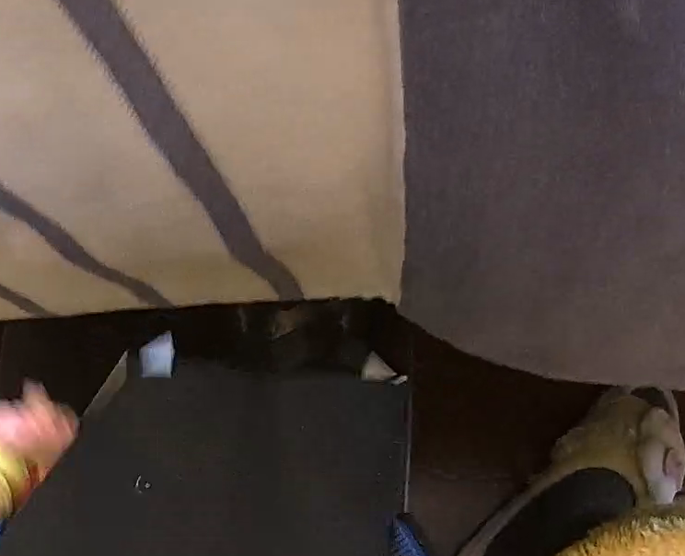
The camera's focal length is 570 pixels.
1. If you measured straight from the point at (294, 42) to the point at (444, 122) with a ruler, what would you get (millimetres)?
29
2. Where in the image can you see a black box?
(238, 503)
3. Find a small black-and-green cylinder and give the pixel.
small black-and-green cylinder not found
